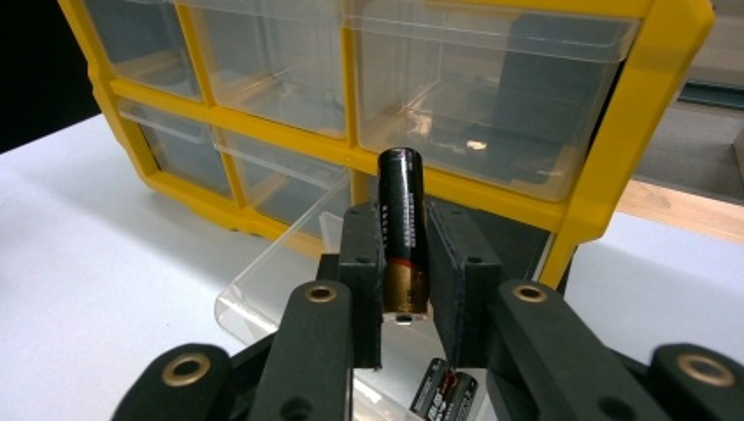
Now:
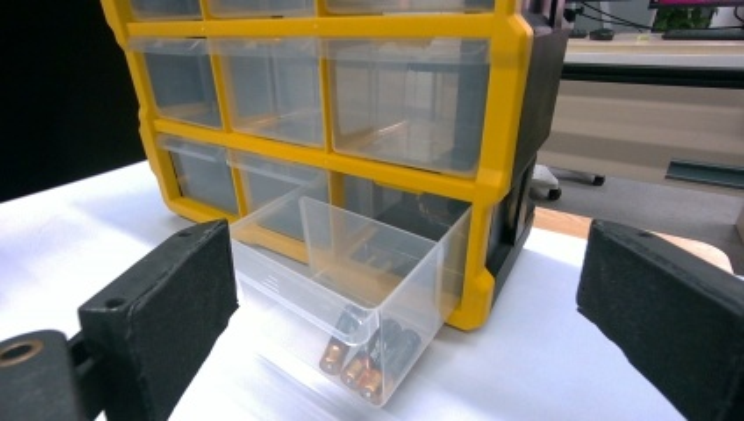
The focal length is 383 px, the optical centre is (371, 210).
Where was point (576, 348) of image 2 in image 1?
hidden
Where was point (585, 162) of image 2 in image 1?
hidden
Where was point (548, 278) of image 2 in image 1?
[599, 272]
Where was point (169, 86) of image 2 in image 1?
[122, 39]
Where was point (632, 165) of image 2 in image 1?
hidden
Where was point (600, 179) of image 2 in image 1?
hidden
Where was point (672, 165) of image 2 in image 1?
[687, 87]
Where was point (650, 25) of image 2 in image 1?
out of view
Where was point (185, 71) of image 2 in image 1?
[141, 20]
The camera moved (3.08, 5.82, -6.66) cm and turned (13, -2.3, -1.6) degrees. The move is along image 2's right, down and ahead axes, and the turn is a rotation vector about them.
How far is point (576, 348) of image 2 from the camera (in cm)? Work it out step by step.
In image 1: hidden, so can't triangulate
Depth by eye ~ 26.4 cm
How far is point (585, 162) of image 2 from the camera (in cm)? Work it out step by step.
In image 1: hidden, so can't triangulate
Depth by eye ~ 127.8 cm
